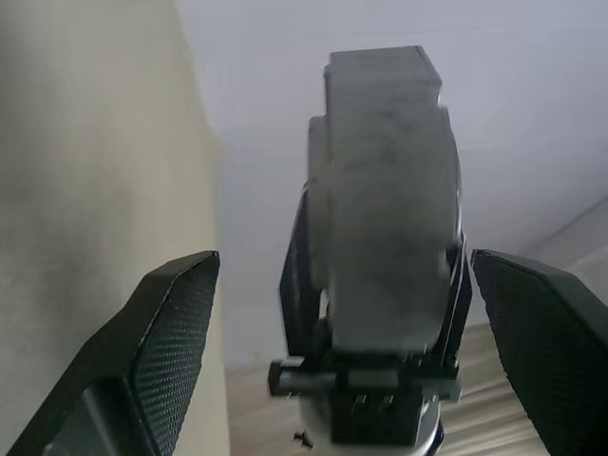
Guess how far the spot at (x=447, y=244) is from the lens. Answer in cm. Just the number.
9.9
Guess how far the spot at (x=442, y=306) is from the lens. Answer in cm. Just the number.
10.4
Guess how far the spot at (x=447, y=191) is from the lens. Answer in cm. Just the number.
9.9
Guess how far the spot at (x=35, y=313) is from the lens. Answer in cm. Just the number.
15.3
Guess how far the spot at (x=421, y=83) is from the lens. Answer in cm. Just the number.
11.1
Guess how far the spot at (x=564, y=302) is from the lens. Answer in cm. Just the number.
6.7
